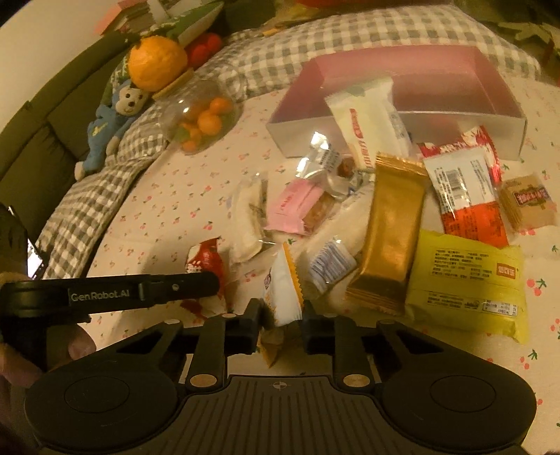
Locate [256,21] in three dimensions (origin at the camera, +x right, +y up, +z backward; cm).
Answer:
(-8.2, 74.3, -64.8)

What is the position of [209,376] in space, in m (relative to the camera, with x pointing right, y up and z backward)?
(-0.018, -0.034, -0.058)

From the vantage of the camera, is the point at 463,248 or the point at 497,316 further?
the point at 463,248

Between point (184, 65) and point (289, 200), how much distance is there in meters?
0.319

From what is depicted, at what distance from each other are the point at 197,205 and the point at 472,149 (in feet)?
0.992

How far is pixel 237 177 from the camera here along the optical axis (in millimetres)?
313

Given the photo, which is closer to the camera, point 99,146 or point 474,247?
point 474,247

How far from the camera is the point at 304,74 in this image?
31.2 cm

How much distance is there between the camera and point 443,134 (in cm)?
17.7

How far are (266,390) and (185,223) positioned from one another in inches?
11.29

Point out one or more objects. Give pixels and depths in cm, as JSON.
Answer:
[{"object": "gold bar", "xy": [392, 231], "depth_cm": 15.6}, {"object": "yellow packet", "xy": [469, 280], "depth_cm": 11.9}, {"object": "pink box", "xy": [403, 91], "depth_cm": 27.0}, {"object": "white packet", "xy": [368, 123], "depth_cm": 18.9}, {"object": "white-and-orange packet", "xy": [285, 284], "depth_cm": 12.6}]

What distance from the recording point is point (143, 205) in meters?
0.401

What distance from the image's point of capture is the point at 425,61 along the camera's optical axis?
0.264 metres

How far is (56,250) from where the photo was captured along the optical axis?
0.364 meters

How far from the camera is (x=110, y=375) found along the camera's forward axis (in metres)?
0.050

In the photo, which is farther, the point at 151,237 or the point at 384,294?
the point at 151,237

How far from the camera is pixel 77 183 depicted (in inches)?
25.09

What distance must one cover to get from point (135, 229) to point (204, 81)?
270 mm
